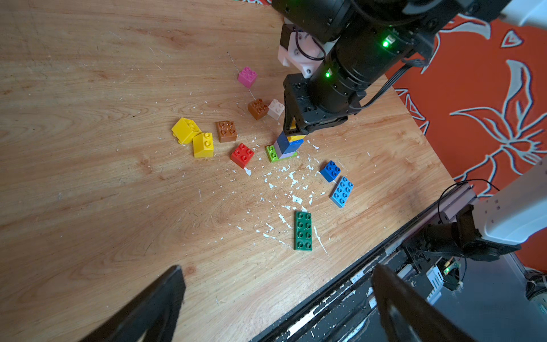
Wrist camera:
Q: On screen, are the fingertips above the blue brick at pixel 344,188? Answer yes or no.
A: No
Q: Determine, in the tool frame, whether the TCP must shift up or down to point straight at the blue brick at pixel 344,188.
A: Down
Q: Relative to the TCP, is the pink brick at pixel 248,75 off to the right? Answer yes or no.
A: No
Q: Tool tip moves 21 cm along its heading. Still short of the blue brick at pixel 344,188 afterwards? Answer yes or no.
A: Yes
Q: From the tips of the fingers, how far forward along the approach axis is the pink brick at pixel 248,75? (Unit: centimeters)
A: 40.6 cm
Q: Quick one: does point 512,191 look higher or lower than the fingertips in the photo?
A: Higher
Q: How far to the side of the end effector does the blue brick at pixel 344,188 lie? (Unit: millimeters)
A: 151 mm to the right
